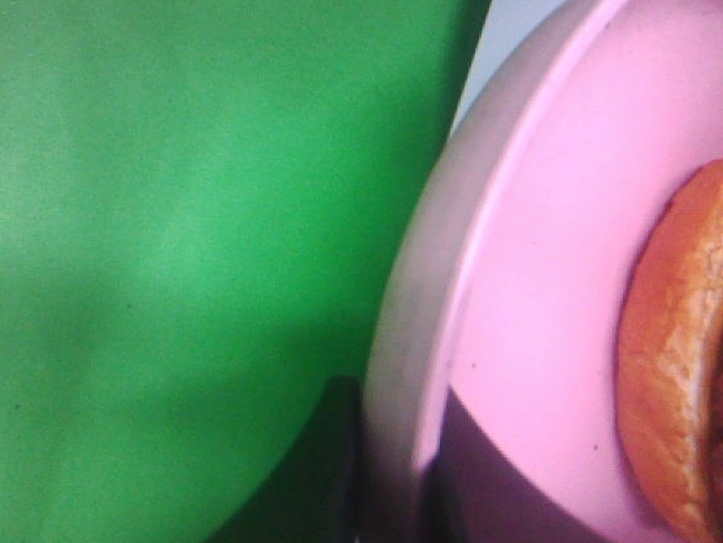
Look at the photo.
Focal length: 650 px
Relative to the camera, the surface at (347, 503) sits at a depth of 8.1 centimetres.
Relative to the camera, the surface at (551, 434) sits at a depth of 14.0 centimetres.
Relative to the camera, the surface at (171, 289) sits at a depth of 15.1 centimetres.
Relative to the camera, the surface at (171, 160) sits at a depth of 14.6 centimetres.
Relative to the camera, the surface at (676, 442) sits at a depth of 13.7 centimetres.
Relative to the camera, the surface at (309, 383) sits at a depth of 17.6 centimetres.
